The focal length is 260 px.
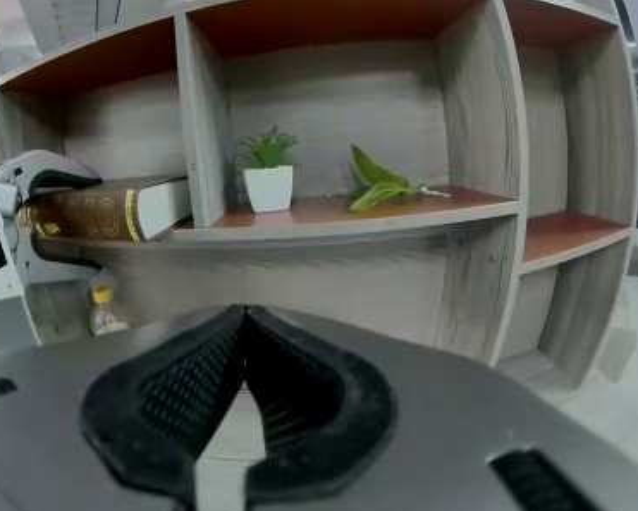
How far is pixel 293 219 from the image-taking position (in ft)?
0.773

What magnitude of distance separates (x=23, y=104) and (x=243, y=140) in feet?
1.138

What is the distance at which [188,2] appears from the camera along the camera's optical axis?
135mm

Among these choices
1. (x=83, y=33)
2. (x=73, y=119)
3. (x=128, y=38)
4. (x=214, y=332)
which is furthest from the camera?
(x=83, y=33)

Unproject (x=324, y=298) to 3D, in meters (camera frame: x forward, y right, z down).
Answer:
(0.402, 0.008, 0.064)

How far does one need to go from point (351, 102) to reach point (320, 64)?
0.212ft

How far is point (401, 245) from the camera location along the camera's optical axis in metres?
0.378

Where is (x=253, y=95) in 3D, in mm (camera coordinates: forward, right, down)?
(284, -78, -205)

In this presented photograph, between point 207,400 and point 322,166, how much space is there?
0.296m

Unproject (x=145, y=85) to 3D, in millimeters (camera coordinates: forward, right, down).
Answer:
(258, -243, -235)

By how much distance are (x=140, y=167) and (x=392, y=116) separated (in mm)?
370

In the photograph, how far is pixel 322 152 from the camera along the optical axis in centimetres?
32.0

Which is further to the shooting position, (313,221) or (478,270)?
(478,270)

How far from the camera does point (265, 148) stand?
9.89 inches

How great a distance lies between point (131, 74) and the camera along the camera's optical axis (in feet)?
0.772

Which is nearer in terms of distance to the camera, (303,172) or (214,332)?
(214,332)

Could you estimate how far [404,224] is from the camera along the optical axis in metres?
0.227

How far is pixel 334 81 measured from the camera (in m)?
0.287

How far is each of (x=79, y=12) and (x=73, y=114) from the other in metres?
2.839

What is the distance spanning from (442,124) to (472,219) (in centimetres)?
16.8

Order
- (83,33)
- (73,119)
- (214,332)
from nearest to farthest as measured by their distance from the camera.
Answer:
1. (214,332)
2. (73,119)
3. (83,33)

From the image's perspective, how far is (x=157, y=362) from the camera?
65 millimetres

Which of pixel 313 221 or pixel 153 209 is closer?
pixel 153 209
